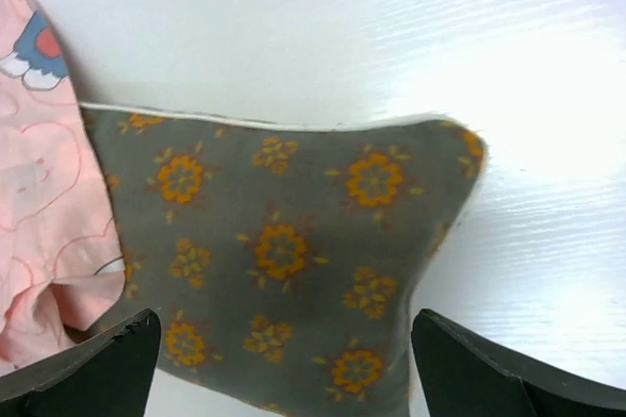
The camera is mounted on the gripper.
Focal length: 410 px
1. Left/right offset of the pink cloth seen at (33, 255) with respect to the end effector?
Roughly 120 millimeters left.
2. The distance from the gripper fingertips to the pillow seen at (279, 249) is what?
Approximately 41 millimeters.
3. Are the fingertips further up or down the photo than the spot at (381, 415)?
In the photo, the fingertips appear further up.
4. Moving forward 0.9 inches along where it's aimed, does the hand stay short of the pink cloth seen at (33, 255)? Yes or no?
Yes.
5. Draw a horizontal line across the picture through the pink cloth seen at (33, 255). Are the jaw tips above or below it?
The jaw tips appear below the pink cloth seen at (33, 255) in the picture.
